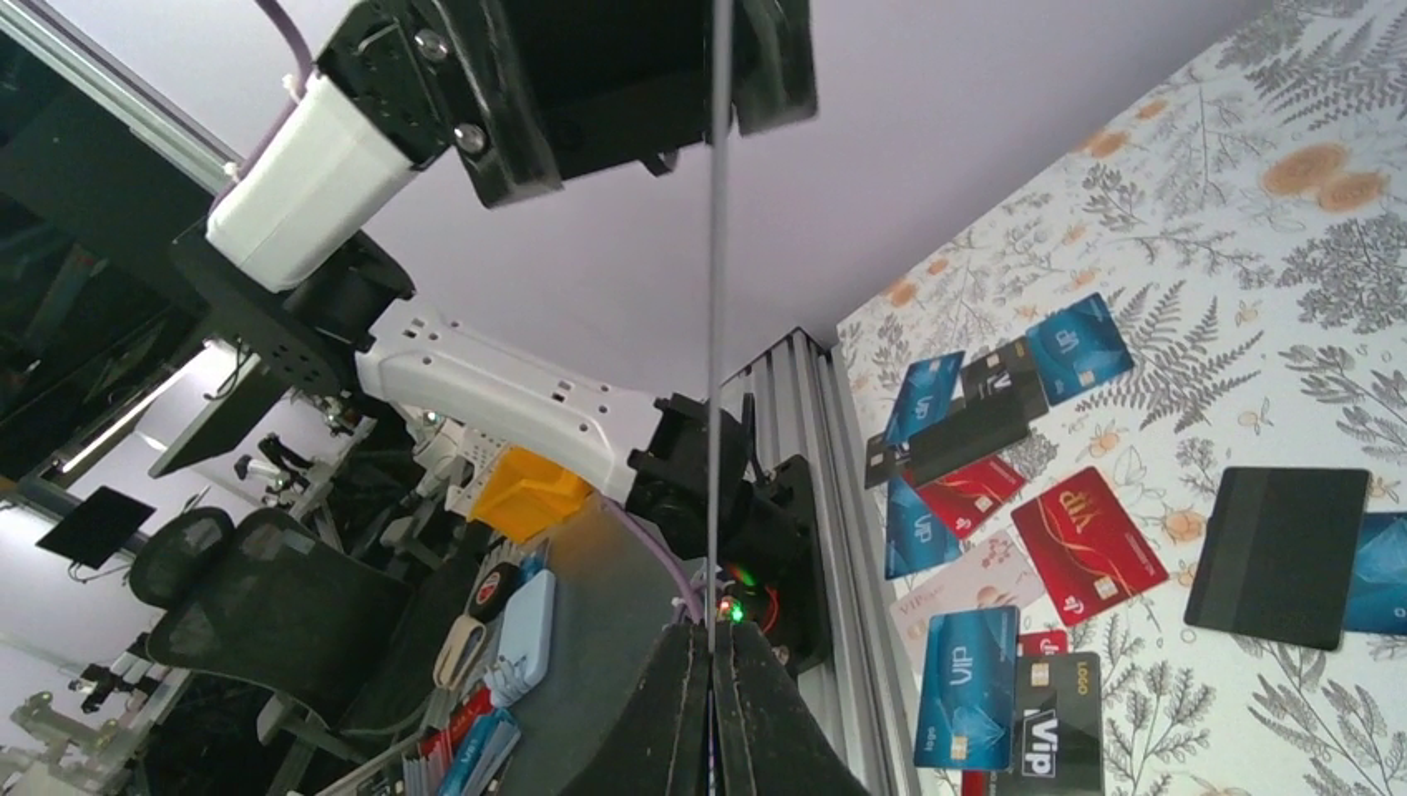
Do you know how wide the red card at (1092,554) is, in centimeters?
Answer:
5.2 cm
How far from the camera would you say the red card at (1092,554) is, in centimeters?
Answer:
36.8 cm
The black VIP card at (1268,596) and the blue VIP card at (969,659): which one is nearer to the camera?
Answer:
the black VIP card
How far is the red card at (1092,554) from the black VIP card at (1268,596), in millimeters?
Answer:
80 mm
